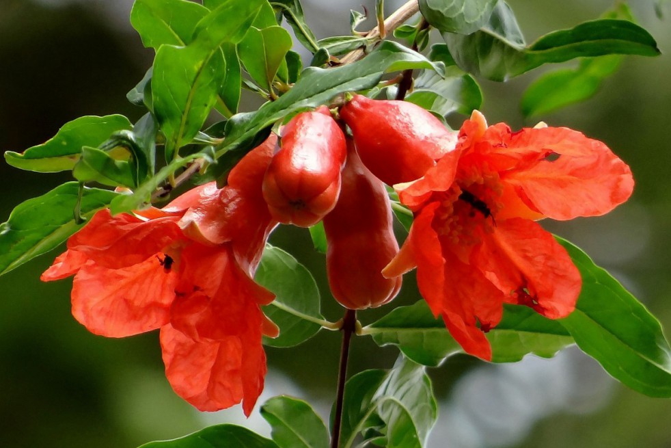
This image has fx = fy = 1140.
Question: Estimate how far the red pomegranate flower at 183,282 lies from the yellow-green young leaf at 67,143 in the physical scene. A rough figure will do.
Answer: 4 centimeters

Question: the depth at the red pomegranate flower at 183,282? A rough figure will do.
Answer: 22 centimeters

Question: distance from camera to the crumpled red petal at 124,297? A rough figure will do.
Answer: 24 centimeters

